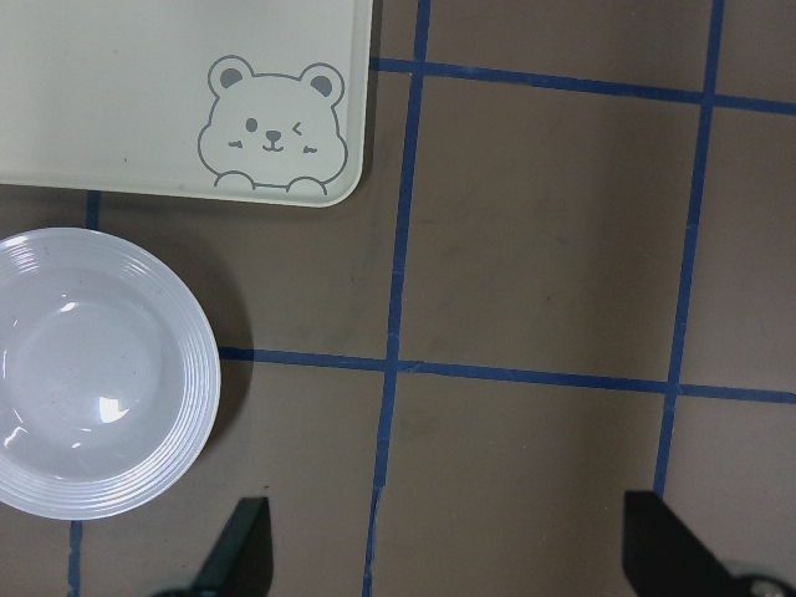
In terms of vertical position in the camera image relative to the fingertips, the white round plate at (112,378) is further up.
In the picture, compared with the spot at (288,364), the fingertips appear lower.
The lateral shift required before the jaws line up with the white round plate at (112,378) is 243 millimeters left.
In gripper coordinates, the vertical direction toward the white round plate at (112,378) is down.
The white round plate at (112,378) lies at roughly 461 millimeters from the camera.
